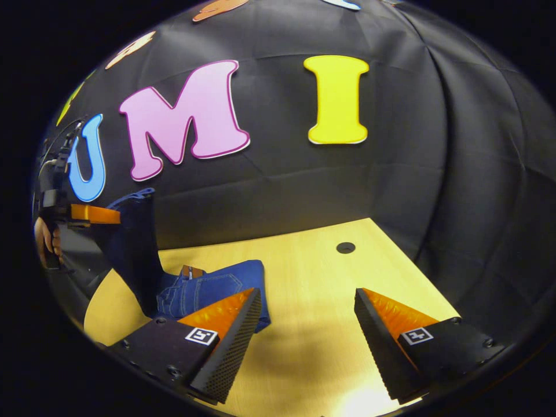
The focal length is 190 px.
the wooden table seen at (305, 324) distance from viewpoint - 0.285 m
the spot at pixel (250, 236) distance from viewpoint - 0.597 m
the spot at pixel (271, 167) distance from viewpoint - 0.465 m
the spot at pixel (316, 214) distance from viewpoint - 0.551 m
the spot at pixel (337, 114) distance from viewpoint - 0.396 m
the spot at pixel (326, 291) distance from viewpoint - 0.354 m
